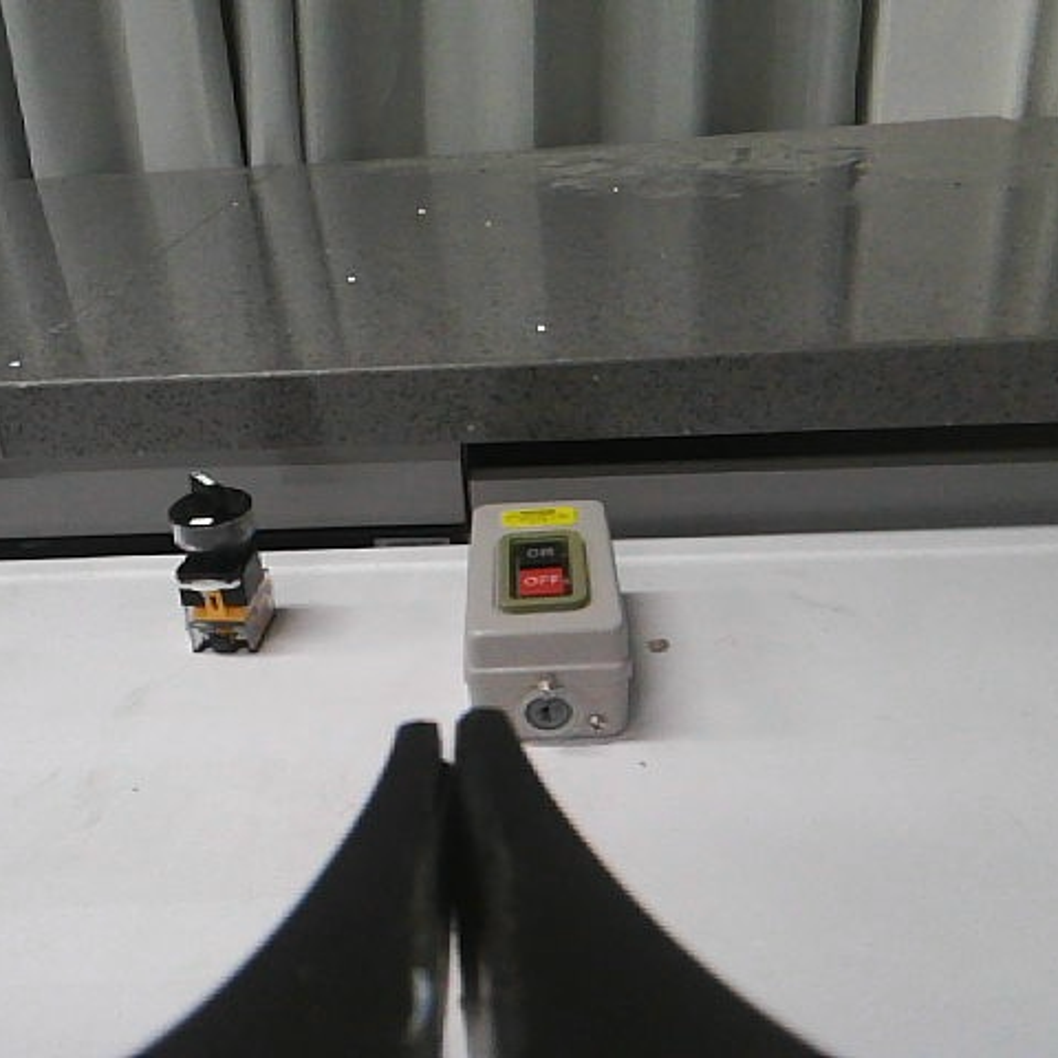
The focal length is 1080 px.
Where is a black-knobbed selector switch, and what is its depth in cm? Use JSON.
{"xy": [221, 571], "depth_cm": 44.7}
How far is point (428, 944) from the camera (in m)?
0.07
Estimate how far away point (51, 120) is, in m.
1.06
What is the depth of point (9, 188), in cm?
101.1
